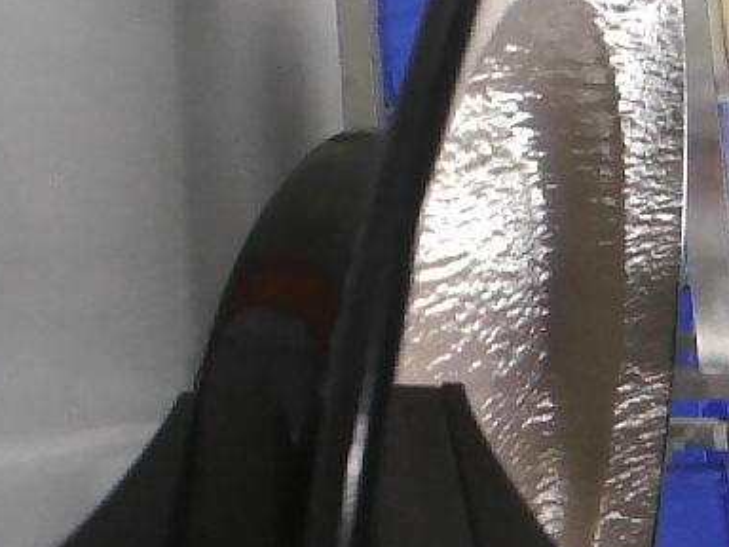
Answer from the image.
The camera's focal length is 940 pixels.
### Check: the spot at column 12, row 519 nearer than 2 m to camera? Return a boolean.
True

### From where this photo was taken, how far away is the spot at column 728, row 282? Use a full sentence.
The camera sees the spot at column 728, row 282 at a depth of 1.23 m.

### is the camera less than 0.8 m away from the spot at column 8, row 468
Return a boolean.
False

### the spot at column 411, row 530 vs the spot at column 211, row 50, which is further away
Use a full sentence.
Measured from the camera, the farther of the spot at column 411, row 530 and the spot at column 211, row 50 is the spot at column 211, row 50.

### The spot at column 181, row 103 and the spot at column 73, row 350: which one is nearer to the camera? Use a full sentence.
Measured from the camera, the closer of the spot at column 181, row 103 and the spot at column 73, row 350 is the spot at column 73, row 350.

